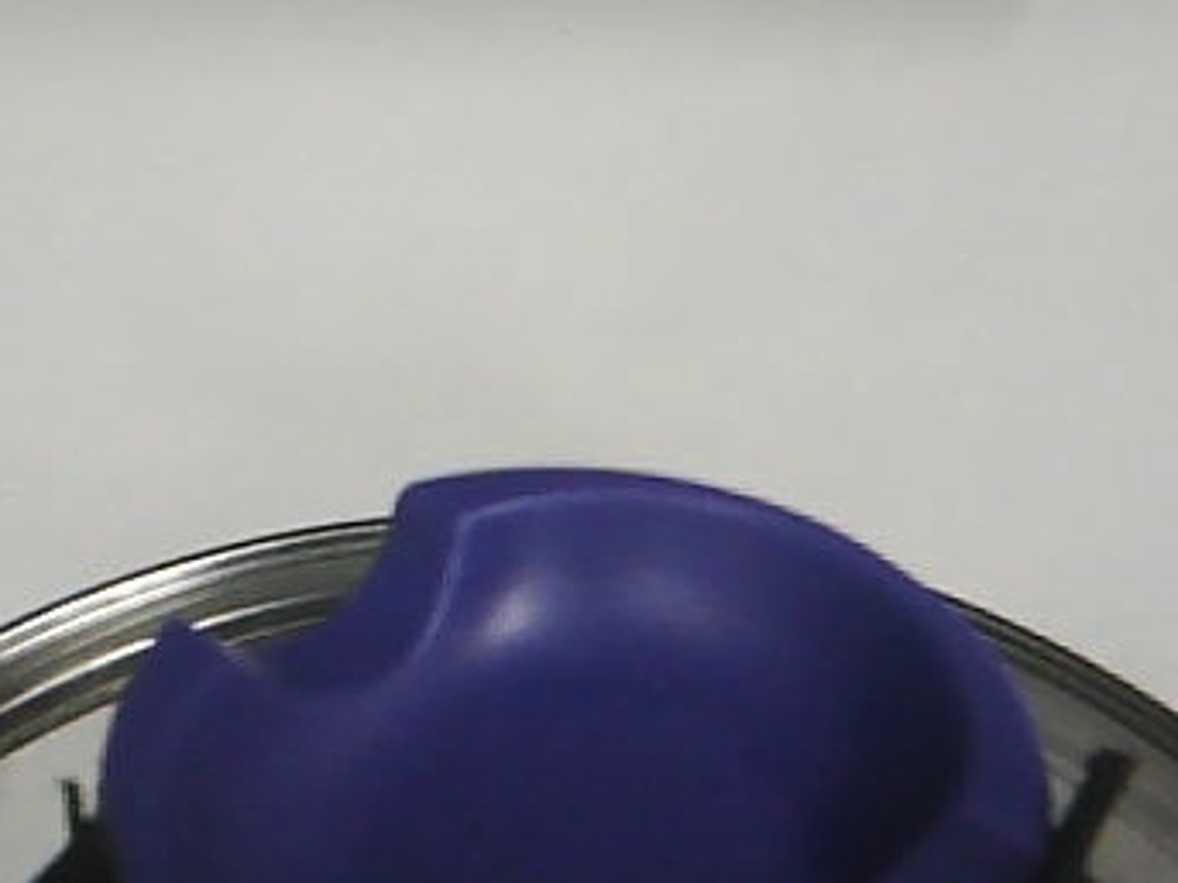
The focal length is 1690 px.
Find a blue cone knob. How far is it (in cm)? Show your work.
Position in the image: (599, 846)
Opposite edges: (104, 816), (1042, 816)
Size in pixels = 1042 - 104 = 938 px
Physical size ≈ 5.9 cm
Depth = focal length · physical size / size in pixels = 1690 · 5.9 / 938 = 10.6 cm
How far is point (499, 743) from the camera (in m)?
0.12
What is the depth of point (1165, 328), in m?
0.50
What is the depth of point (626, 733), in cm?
12.5
